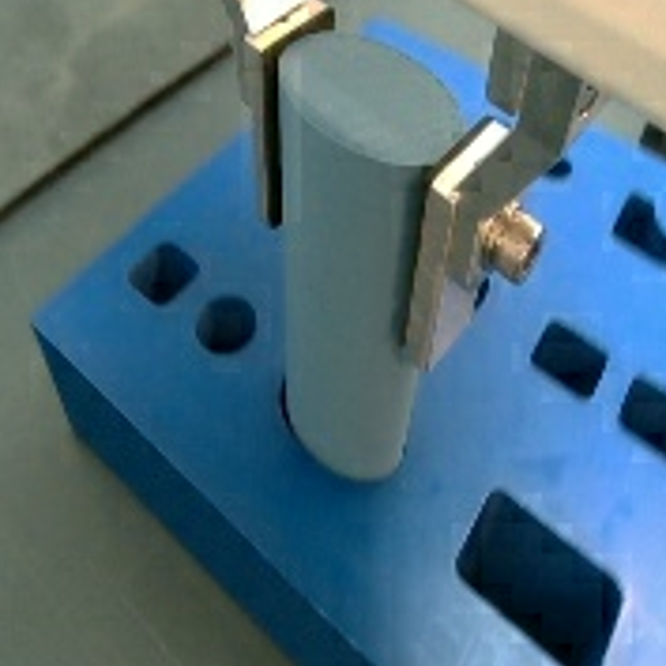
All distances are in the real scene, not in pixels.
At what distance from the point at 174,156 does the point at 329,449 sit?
0.226 meters

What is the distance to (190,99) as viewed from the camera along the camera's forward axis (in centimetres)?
38.4

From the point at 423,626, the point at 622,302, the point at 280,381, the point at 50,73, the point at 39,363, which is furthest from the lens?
the point at 50,73

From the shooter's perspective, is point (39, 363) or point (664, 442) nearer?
point (664, 442)

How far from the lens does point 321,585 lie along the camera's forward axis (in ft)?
0.547

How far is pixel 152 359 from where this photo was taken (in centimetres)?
20.7

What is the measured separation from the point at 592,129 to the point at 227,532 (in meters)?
0.230

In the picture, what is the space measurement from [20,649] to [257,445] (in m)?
0.104

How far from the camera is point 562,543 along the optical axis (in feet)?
0.588

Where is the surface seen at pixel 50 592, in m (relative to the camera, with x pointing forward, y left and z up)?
(0.212, 0.105, -0.072)

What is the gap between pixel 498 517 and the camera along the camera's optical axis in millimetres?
192

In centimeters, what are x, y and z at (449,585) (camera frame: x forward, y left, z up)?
(16.8, -3.4, -5.5)

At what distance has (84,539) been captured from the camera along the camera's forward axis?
223 mm

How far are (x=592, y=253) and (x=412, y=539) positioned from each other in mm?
131

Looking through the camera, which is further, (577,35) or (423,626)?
(423,626)

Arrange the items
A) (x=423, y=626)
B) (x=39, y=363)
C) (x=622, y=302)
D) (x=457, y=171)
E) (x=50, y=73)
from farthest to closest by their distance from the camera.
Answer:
(x=50, y=73) → (x=39, y=363) → (x=622, y=302) → (x=423, y=626) → (x=457, y=171)

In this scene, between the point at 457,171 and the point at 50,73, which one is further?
the point at 50,73

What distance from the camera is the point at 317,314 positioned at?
0.145 m

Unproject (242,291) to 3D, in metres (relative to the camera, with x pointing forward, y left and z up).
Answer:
(0.226, 0.035, 0.012)

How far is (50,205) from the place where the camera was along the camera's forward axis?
32.6cm

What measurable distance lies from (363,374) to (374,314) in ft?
0.053

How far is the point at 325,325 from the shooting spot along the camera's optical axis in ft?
0.476

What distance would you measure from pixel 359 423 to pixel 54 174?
259 millimetres
